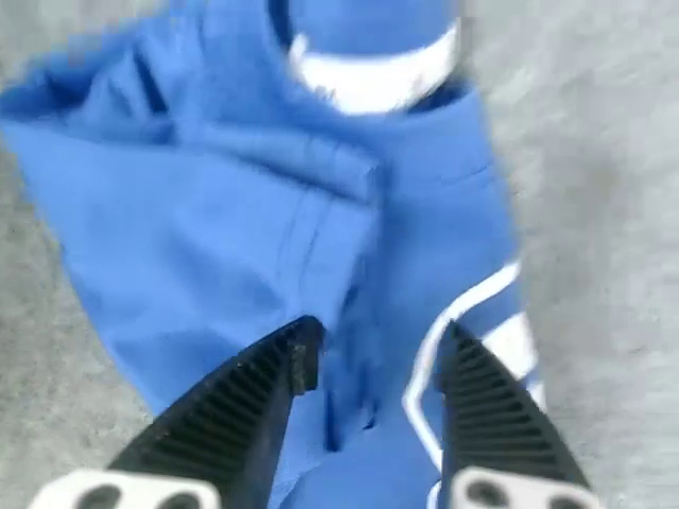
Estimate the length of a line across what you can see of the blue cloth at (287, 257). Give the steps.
True size ≈ 13.2 cm
Edges: (86, 310), (509, 199)
Apparent size = √((509 - 86)² + (310 - 199)²) = 437 px
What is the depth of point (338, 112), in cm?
12.8
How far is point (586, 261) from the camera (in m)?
0.16
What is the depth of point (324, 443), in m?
0.16
